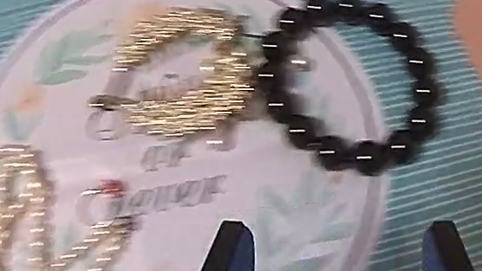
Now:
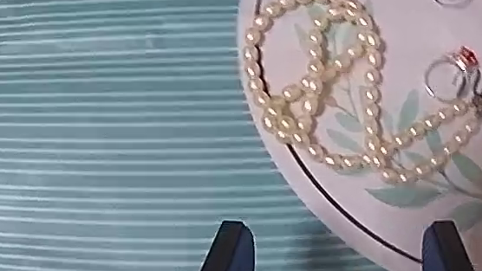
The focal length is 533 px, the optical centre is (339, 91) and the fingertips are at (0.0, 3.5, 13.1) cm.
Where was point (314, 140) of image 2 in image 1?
[4, 269]
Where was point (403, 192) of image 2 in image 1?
out of view
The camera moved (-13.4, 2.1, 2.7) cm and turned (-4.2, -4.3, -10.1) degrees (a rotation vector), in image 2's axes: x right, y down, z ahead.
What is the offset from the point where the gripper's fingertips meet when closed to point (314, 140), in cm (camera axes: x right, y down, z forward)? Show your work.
In image 1: (4, 269)
Lens distortion: too large to triangulate
Estimated depth ≈ 17.9 cm
Right of the camera = (x − centre x) × depth ÷ focal length = (314 − 339) × 17.9 ÷ 533 = -0.8 cm
Down from the camera = (y − centre y) × depth ÷ focal length = (140 − 91) × 17.9 ÷ 533 = 1.6 cm
From the fingertips = (right, down, depth) − fingertips = (-0.8, 1.6, 17.9) − (0.0, 3.5, 13.1) = (-0.8, -1.9, 4.8) cm
Would the fingertips close on that exact spot? no
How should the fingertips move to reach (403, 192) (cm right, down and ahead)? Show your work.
In image 1: out of view, so can't triangulate
Estimated depth ≈ 17.5 cm
Right of the camera = (x − centre x) × depth ÷ focal length = (403 − 339) × 17.5 ÷ 533 = 2.1 cm
Down from the camera = (y − centre y) × depth ÷ focal length = (192 − 91) × 17.5 ÷ 533 = 3.3 cm
From the fingertips = (right, down, depth) − fingertips = (2.1, 3.3, 17.5) − (0.0, 3.5, 13.1) = (2.1, -0.2, 4.4) cm
Would the fingertips close on that exact spot? no
